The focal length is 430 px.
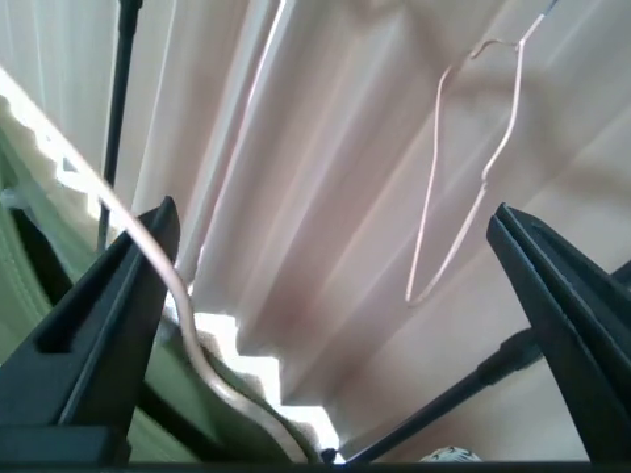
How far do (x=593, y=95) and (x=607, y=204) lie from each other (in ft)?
0.424

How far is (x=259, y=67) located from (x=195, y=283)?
63.5 centimetres

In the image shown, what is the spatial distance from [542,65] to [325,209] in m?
0.401

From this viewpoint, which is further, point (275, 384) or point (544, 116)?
point (275, 384)

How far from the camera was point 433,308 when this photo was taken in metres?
0.728

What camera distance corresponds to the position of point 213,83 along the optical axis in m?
0.738

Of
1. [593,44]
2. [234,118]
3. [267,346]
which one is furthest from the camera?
[267,346]

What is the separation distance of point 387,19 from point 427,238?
323 millimetres

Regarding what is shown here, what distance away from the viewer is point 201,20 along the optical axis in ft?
2.251

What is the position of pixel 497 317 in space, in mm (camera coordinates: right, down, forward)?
(281, 125, 663)

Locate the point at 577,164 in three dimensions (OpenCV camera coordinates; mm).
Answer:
(312, -85, 511)

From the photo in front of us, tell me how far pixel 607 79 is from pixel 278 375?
3.040 ft

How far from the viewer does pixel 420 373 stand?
0.812m

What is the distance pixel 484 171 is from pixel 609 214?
0.153m

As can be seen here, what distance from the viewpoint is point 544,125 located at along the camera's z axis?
1.687ft

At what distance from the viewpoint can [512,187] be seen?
1.866ft

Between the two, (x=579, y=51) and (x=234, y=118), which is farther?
(x=234, y=118)

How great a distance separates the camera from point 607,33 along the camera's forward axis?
0.443 meters

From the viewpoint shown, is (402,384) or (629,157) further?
(402,384)

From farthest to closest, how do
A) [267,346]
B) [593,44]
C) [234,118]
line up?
[267,346]
[234,118]
[593,44]

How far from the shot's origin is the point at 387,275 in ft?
2.487

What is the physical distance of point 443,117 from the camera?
1.894 ft

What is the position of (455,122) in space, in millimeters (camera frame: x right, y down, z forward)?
(187, -152, 573)
